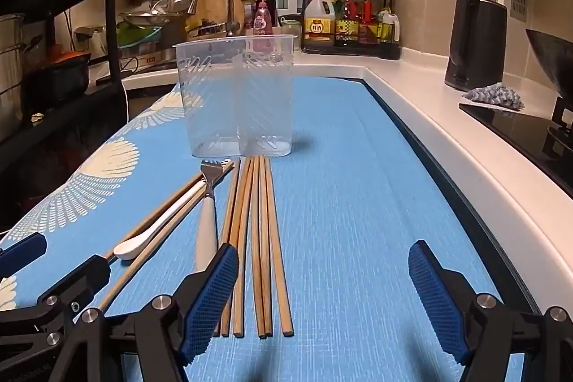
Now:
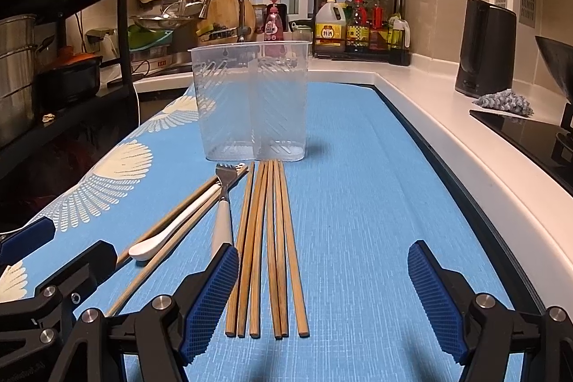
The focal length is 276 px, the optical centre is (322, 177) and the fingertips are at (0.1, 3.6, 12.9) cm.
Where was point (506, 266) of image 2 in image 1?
[497, 262]
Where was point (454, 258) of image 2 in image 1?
[442, 254]
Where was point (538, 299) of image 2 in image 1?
[529, 297]
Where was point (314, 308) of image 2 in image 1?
[298, 307]
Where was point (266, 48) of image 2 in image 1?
[253, 43]
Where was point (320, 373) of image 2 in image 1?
[304, 373]
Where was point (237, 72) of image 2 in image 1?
[222, 67]
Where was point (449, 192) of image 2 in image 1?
[438, 187]
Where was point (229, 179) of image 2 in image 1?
[214, 175]
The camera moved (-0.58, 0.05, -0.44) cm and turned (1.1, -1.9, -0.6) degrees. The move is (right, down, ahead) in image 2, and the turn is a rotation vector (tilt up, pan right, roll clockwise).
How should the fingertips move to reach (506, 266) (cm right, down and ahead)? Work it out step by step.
Same point in image 1: (497, 262)
Lens distortion: too large to triangulate
Depth ≈ 18.9 cm
Right of the camera ≈ 15.8 cm
Down from the camera ≈ 7.6 cm
Offset = (right, down, depth) − fingertips = (15.8, 7.6, 18.9) − (0.1, 3.6, 12.9) = (15.7, 4.0, 6.0) cm
Between the fingers? no
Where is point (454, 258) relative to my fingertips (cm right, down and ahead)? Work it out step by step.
Same point in image 1: (442, 254)
Lens distortion: too large to triangulate
Depth ≈ 21.0 cm
Right of the camera ≈ 11.3 cm
Down from the camera ≈ 7.0 cm
Offset = (right, down, depth) − fingertips = (11.3, 7.0, 21.0) − (0.1, 3.6, 12.9) = (11.2, 3.4, 8.1) cm
Between the fingers? no
